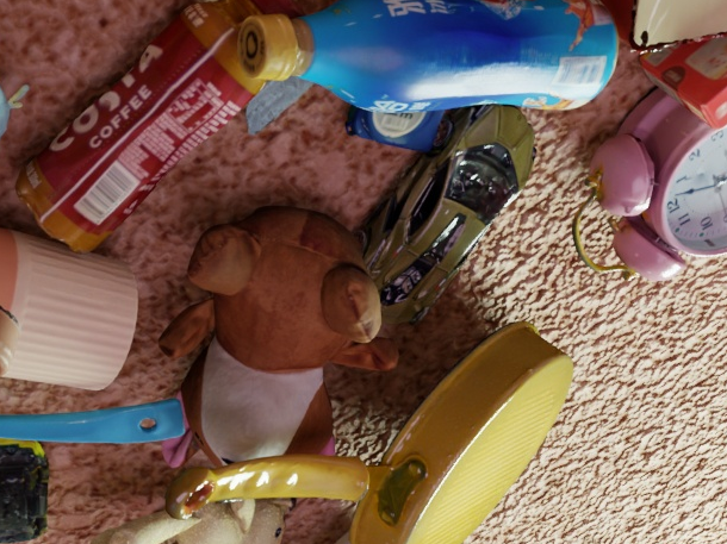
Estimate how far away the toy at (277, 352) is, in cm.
67.2
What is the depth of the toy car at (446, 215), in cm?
68.0
